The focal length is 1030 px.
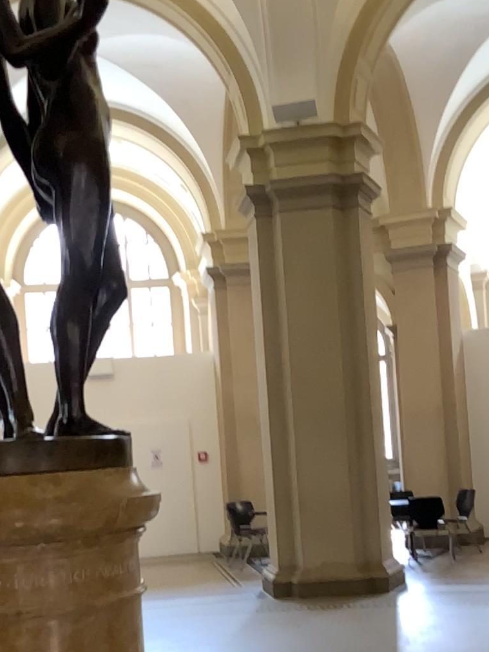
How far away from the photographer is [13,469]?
63.4 inches

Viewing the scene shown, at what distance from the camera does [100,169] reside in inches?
72.6

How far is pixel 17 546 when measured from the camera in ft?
5.18

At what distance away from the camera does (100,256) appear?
1.85m

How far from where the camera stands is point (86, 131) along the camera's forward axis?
1819mm

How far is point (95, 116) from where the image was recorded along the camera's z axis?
71.9 inches

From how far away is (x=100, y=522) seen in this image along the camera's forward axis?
1660mm

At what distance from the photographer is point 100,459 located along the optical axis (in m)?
1.72

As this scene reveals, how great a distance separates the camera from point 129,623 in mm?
1727
